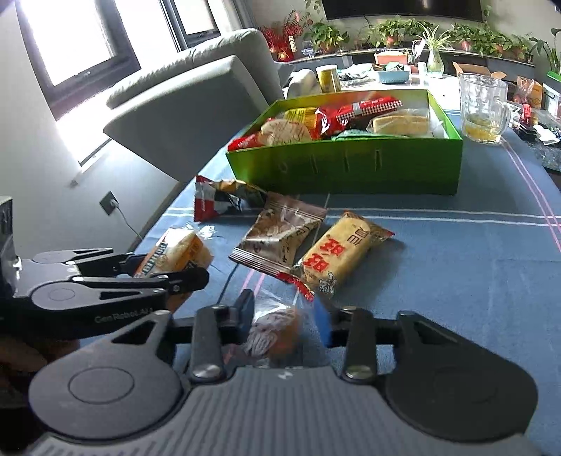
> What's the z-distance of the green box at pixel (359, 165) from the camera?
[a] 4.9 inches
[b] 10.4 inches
b
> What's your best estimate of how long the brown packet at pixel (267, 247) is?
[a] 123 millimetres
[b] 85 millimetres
b
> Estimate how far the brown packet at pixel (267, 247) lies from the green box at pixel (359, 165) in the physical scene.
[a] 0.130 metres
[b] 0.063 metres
a
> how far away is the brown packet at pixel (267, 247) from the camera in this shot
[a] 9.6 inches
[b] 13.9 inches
a
